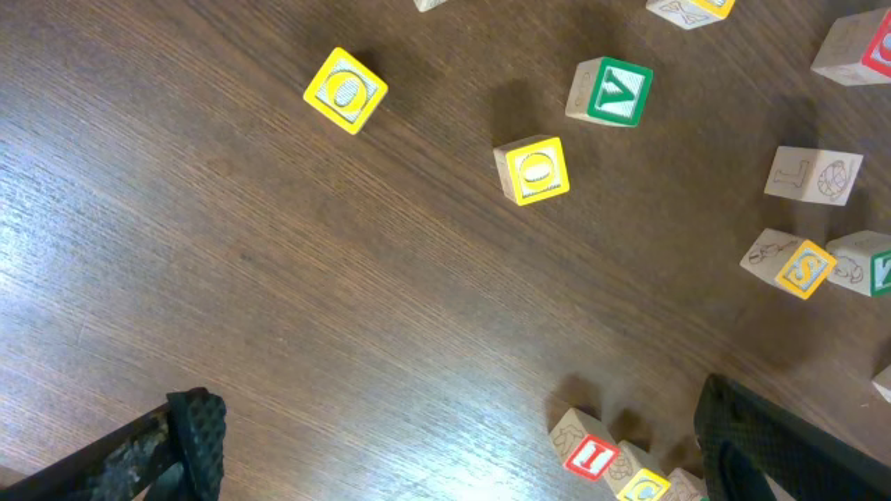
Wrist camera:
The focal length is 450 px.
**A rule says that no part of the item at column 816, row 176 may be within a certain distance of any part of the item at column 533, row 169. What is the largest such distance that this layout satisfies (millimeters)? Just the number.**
142

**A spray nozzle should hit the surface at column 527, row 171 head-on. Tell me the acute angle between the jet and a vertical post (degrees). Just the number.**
0

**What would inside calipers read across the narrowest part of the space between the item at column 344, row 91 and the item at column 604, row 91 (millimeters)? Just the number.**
99

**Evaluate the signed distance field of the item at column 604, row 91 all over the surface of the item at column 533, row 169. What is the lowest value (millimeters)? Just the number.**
15

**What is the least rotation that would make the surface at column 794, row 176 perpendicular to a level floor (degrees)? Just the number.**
1

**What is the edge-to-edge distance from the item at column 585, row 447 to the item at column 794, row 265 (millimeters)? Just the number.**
139

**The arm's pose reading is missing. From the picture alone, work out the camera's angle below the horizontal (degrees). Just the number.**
72

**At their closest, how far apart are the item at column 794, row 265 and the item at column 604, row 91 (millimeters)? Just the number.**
132

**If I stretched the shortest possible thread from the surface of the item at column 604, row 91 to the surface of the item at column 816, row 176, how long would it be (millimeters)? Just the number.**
110

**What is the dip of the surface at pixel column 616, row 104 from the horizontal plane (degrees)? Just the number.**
0

